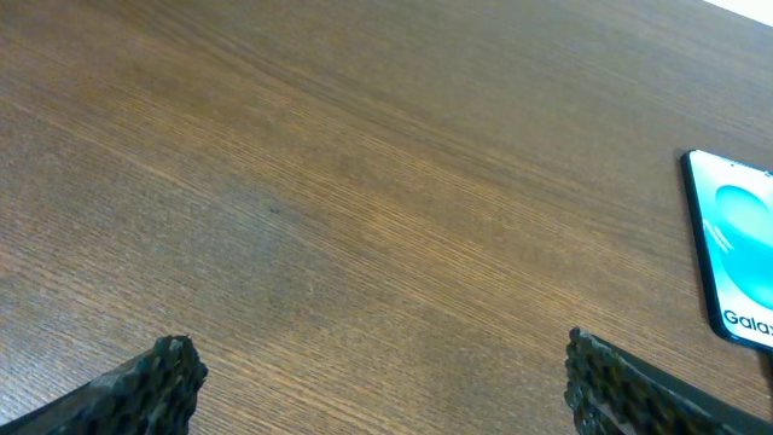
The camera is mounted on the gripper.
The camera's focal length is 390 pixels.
Compared with the jaws, is the phone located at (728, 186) on the left or the right?
Right
From the tips of the fingers, how far forward along the approach axis is the phone?
8.0 in
